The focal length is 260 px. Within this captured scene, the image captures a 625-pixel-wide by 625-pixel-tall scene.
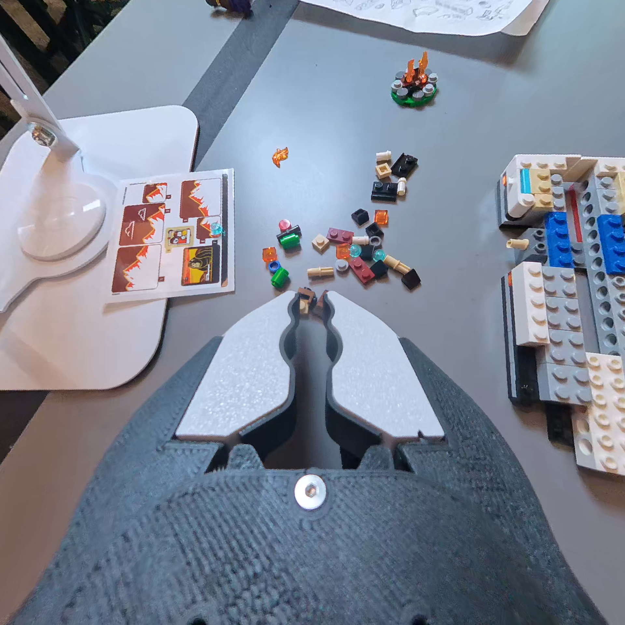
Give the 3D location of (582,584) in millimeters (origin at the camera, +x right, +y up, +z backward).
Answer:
(108, -109, -105)

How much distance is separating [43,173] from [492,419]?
1.128 feet

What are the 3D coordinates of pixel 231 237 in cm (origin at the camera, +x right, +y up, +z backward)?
(-5.4, 5.0, -17.6)

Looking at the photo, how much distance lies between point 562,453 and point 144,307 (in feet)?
0.762

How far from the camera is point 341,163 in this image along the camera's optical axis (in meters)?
0.185

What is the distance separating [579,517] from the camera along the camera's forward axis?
4.39 inches

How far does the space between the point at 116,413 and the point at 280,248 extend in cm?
13.6

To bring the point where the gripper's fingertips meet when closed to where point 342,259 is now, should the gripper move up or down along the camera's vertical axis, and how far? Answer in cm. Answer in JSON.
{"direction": "up", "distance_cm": 2.3}

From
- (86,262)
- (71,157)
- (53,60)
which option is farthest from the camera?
(53,60)

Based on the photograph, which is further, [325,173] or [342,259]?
[325,173]

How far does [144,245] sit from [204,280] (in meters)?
0.051

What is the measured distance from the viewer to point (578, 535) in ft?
0.360

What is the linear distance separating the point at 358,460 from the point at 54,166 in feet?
0.986

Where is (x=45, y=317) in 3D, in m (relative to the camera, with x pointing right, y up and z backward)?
(-0.171, -0.003, -0.168)

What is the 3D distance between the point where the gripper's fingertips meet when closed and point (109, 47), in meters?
0.347

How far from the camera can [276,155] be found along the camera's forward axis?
19.1 cm

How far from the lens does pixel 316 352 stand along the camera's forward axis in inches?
5.77

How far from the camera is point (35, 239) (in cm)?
18.0

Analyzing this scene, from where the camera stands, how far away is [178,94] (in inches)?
8.95

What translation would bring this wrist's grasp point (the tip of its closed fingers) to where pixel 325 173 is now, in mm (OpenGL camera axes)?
(9, 88, -40)

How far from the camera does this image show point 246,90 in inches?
8.64

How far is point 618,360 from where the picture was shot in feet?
0.377

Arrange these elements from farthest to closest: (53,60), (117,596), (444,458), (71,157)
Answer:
(53,60), (71,157), (444,458), (117,596)

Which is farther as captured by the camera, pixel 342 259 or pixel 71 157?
pixel 71 157

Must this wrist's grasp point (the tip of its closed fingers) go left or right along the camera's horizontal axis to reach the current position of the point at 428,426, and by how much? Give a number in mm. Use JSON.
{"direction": "right", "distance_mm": 30}

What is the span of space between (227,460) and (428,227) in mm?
161

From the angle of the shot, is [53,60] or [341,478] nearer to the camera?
[341,478]
